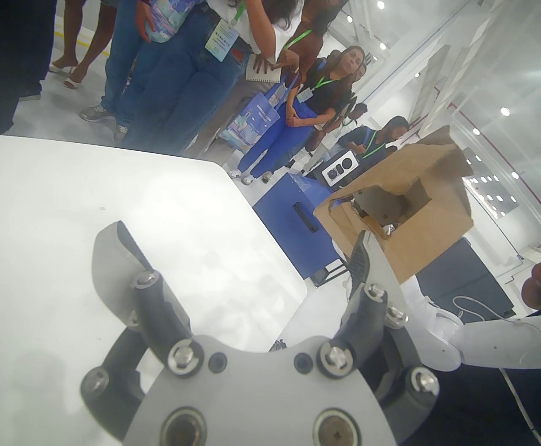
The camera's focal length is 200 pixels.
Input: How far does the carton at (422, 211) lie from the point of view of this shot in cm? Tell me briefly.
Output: 14.6 cm from the camera.
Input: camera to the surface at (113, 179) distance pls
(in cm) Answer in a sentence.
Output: It's roughly 42.9 cm from the lens.
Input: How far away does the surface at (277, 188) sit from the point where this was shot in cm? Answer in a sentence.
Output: The surface at (277, 188) sits about 87.6 cm away.
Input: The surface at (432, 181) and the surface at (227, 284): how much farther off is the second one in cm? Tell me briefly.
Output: Roughly 32.6 cm farther from the camera.
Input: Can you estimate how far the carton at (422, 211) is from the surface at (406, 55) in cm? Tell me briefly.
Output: Looks like 587.2 cm.
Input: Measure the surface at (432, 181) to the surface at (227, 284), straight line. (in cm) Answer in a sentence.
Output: My estimate is 42.4 cm.
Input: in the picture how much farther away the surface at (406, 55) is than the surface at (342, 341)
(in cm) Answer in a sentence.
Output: I'd say 384.4 cm.
